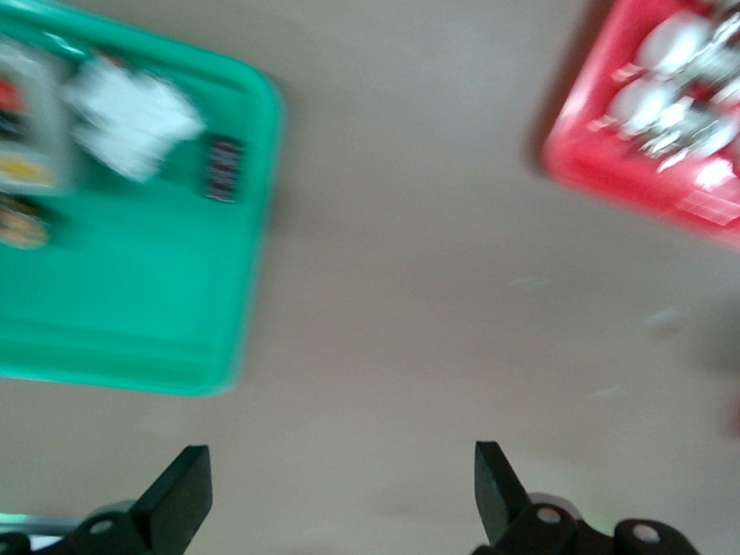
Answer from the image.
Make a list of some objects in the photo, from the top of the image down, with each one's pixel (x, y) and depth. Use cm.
1. white crumpled cloth: [132, 121], 33.9 cm
2. red plastic tray: [703, 197], 47.5 cm
3. green plastic tray: [150, 287], 43.9 cm

